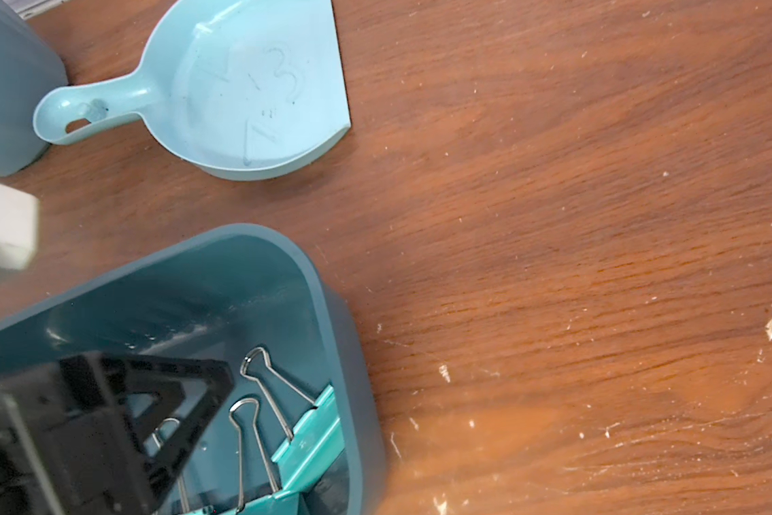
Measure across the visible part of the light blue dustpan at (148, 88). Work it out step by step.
Physical size ≈ 20.5 cm
Edge pixels: (37, 107), (339, 58)
Size in pixels = √((339 - 37)² + (107 - 58)²) = 306 px
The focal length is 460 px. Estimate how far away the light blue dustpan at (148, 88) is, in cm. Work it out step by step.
Depth = focal length × physical size / size in pixels = 460 × 20.5 / 306 = 30.8 cm
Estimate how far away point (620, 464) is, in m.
0.234
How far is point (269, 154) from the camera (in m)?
0.306
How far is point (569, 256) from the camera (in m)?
0.260
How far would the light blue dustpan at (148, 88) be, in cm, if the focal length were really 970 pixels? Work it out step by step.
Depth = focal length × physical size / size in pixels = 970 × 20.5 / 306 = 65.0 cm
